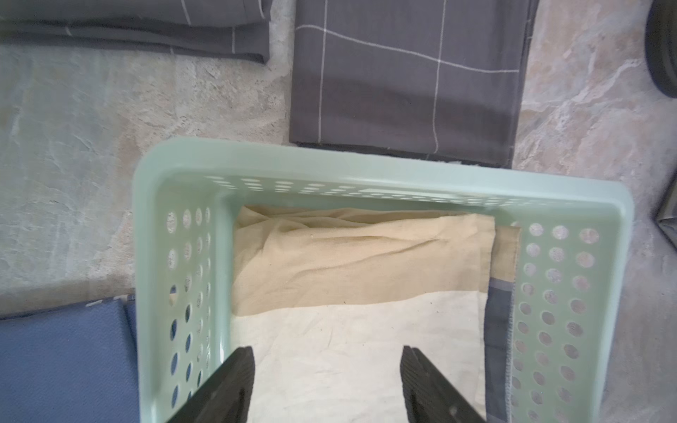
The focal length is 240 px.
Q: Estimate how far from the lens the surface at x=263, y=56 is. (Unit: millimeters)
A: About 154 mm.
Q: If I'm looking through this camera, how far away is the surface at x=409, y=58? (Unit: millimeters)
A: About 172 mm.
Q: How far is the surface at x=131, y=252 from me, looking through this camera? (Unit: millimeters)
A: About 154 mm.
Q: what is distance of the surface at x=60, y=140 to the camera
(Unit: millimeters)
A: About 139 mm.
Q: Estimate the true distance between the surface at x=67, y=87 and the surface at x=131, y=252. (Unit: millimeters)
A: About 97 mm.
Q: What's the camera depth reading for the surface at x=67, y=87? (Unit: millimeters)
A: About 137 mm.
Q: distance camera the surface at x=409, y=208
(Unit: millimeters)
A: About 180 mm.
